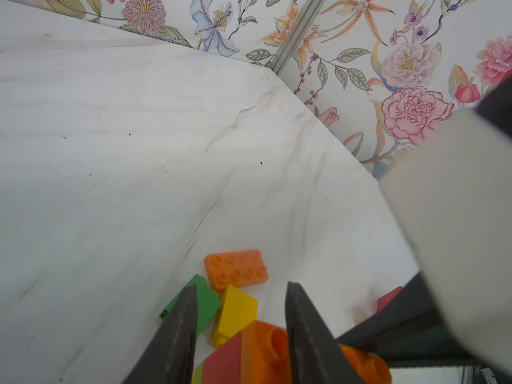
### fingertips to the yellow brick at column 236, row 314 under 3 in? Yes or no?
no

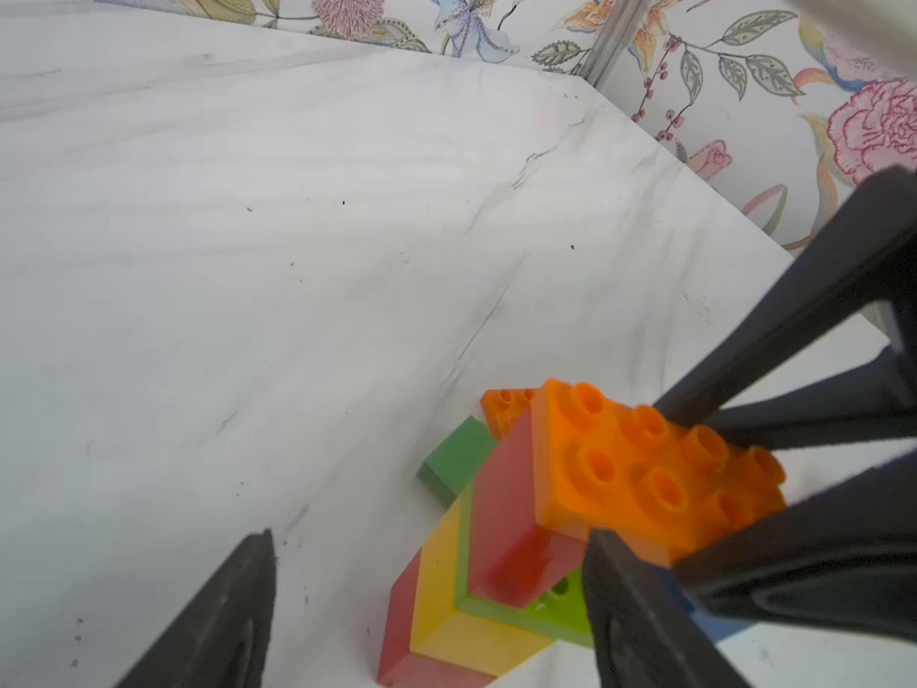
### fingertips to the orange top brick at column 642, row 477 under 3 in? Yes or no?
yes

